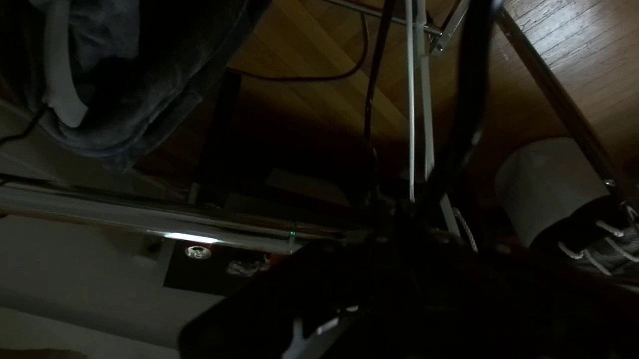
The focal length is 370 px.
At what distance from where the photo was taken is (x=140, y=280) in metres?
1.188

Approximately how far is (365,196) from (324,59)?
432 mm

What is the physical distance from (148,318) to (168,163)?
549 mm

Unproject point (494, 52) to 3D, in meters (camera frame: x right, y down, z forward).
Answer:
(0.499, -0.372, 1.060)

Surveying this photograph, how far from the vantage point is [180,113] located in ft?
1.645

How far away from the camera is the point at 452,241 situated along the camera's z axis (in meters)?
0.126

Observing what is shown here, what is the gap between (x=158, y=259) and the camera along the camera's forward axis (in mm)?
1266

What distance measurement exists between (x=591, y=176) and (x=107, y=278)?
1520 mm

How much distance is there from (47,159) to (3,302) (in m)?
0.468

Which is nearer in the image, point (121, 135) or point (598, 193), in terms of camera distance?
point (121, 135)

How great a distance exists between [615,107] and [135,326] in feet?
5.514

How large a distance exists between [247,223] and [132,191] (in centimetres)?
129.3

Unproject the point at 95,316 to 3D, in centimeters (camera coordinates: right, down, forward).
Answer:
(-63.7, 38.2, 102.7)

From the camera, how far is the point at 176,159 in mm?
1359

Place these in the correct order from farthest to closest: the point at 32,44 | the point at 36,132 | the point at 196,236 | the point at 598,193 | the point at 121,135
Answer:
the point at 36,132
the point at 598,193
the point at 121,135
the point at 32,44
the point at 196,236

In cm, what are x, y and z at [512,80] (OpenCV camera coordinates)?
(59.0, -31.2, 113.4)

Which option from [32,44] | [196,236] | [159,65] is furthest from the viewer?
[159,65]

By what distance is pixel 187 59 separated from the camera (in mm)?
416

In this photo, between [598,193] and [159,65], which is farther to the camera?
[598,193]

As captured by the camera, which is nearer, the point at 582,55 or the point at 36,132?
the point at 582,55

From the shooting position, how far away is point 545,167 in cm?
121.6

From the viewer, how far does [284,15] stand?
96.0 cm

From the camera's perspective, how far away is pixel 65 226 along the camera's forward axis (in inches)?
43.65
